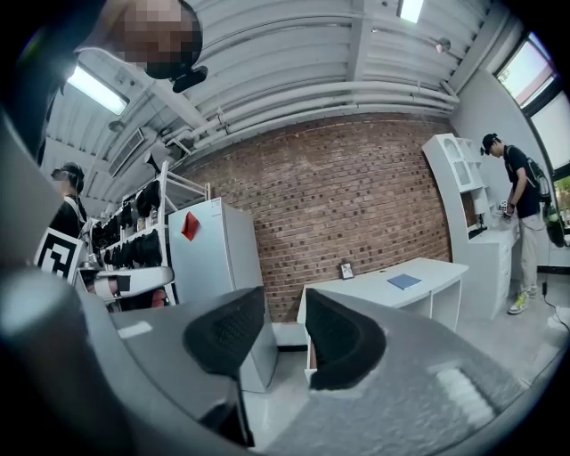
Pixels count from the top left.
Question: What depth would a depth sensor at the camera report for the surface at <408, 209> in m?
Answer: The depth is 1.063 m.

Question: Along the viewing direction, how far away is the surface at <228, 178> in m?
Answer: Approximately 1.425 m.

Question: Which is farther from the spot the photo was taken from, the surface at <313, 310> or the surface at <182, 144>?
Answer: The surface at <182, 144> is further away.

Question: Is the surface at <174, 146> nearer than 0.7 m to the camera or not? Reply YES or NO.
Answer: NO

